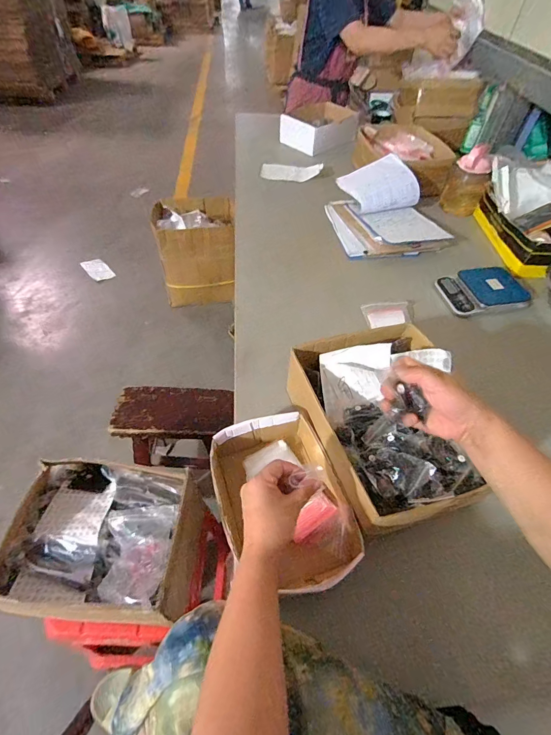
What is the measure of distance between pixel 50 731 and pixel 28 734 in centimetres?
5.6

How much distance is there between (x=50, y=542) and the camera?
0.657 m

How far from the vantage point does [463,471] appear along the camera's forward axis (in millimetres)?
527

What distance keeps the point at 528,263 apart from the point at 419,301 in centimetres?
32.0

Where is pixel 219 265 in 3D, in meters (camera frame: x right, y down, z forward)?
(-0.313, -0.566, 2.010)

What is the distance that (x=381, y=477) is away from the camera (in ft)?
1.718

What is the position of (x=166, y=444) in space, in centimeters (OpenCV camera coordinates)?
(-47.2, 33.3, 156.1)

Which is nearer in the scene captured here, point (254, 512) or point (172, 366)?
point (254, 512)

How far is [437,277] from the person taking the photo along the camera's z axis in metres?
1.003

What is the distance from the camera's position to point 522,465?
0.397m

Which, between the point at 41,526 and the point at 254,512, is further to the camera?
the point at 41,526

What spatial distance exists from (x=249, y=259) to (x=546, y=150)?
4.617 ft

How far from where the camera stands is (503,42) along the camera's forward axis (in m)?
1.426

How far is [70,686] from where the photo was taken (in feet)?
3.511

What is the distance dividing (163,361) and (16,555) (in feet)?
4.681

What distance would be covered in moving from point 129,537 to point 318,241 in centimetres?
94.4

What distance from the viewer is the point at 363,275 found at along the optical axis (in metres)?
1.041

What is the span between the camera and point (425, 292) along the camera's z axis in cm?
97.5

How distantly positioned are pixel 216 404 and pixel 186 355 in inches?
44.23

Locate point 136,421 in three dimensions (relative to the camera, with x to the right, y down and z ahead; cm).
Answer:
(-39.8, 15.5, 103.4)

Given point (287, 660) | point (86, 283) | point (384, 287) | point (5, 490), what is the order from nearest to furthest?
point (287, 660), point (384, 287), point (5, 490), point (86, 283)

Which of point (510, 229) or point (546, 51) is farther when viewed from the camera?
point (546, 51)

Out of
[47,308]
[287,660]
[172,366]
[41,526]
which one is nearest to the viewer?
[287,660]
